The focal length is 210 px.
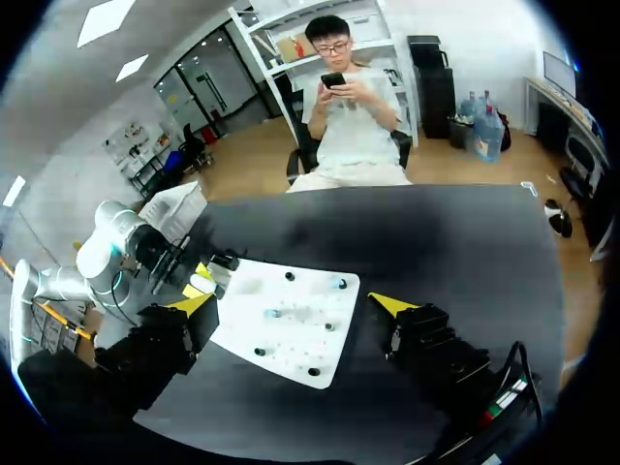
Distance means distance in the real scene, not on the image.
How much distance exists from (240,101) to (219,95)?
54.0cm

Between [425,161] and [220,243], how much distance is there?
167.1 centimetres

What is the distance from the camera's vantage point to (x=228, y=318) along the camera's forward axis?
29.4 centimetres

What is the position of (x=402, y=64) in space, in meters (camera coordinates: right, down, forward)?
(0.815, -1.268, 1.075)

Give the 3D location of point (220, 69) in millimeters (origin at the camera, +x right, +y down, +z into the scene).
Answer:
(-1576, -3160, 3015)

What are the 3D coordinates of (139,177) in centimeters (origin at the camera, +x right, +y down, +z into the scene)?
(-303.8, -92.3, 299.0)

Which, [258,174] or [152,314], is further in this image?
[258,174]

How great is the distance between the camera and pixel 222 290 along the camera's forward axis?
312 millimetres

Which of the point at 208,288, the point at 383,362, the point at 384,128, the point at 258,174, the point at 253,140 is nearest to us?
the point at 383,362

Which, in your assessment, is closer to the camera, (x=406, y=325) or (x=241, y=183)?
(x=406, y=325)

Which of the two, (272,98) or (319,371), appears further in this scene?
(272,98)

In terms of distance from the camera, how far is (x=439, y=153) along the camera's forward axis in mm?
1401

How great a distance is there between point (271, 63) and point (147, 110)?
3.871m

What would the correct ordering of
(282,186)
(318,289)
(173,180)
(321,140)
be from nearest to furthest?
(318,289) < (321,140) < (282,186) < (173,180)

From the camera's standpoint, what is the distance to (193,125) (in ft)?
13.508

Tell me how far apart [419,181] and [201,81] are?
453.8 cm

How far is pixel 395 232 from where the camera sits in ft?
0.956

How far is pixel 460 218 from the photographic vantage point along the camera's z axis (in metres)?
0.254

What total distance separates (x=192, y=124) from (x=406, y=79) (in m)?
4.721

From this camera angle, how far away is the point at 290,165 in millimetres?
930

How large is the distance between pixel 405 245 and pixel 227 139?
4.374 m

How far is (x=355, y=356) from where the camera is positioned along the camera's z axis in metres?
0.200

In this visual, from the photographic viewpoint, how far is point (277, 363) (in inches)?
8.70
